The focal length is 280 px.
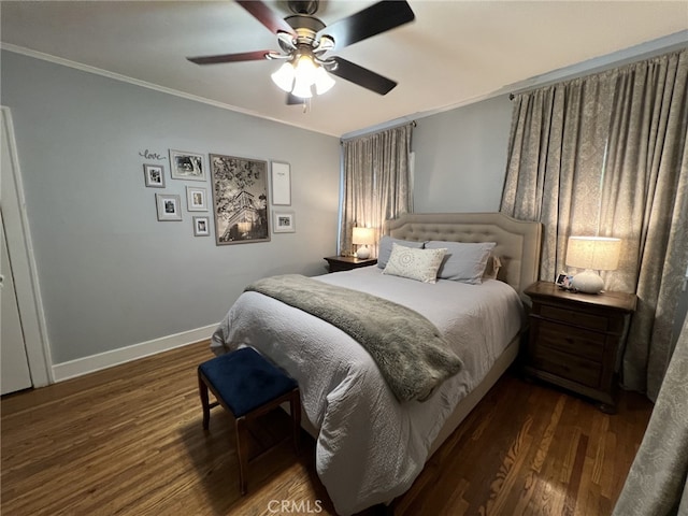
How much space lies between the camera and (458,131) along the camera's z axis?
2945 mm

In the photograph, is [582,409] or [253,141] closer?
[582,409]

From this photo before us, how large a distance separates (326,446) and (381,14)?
1.92 m

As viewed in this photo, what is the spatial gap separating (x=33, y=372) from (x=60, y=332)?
327mm

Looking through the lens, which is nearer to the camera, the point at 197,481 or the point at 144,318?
the point at 197,481

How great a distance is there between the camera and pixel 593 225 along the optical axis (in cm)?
219

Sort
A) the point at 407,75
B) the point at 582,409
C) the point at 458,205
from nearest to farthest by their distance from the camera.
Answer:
1. the point at 582,409
2. the point at 407,75
3. the point at 458,205

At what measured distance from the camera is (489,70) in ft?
7.35

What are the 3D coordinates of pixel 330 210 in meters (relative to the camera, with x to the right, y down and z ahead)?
(-0.20, -0.71, 4.09)

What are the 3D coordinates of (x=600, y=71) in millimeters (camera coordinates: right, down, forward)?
(1950, -1418, 2102)

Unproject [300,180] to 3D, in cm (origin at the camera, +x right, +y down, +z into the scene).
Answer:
(-58, -104, 368)

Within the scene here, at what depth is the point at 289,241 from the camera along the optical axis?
3686mm

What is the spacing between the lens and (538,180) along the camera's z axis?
8.00ft

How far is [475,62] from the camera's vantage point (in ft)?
6.98

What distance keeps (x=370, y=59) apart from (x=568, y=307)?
2340mm

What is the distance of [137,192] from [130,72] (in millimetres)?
980

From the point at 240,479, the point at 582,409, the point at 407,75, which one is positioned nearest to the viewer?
the point at 240,479

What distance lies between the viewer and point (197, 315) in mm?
3016

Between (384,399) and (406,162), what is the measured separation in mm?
2852

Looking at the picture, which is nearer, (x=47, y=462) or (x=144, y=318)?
(x=47, y=462)

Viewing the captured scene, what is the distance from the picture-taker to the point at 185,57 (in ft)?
6.81

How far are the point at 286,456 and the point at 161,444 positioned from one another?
0.77 metres

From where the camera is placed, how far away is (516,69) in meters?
2.22
